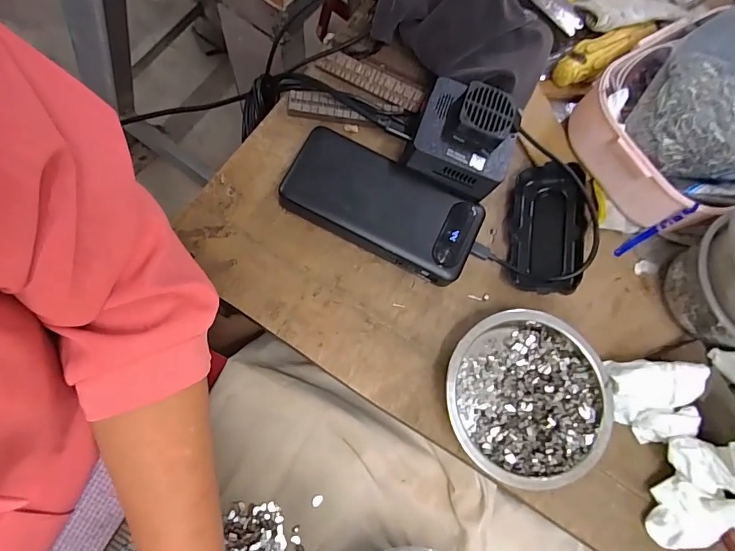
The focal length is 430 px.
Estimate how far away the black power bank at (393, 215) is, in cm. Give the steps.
Edge pixels: (292, 161), (470, 253)
Physical size ≈ 15.8 cm
Size in the image = √((470 − 292)² + (253 − 161)²) = 200 px
Distance from the camera = focal length × physical size / size in the image = 430 × 15.8 / 200 = 34.0 cm
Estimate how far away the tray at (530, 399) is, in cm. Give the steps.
Edge pixels: (530, 309), (530, 490)
Physical size ≈ 13.4 cm
Size in the image = 490 − 309 = 181 px
Distance from the camera = focal length × physical size / size in the image = 430 × 13.4 / 181 = 31.8 cm
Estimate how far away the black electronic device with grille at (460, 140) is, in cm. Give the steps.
Edge pixels: (488, 84), (442, 189)
Physical size ≈ 9.0 cm
Size in the image = √((488 − 442)² + (189 − 84)²) = 115 px
Distance from the camera = focal length × physical size / size in the image = 430 × 9.0 / 115 = 33.7 cm
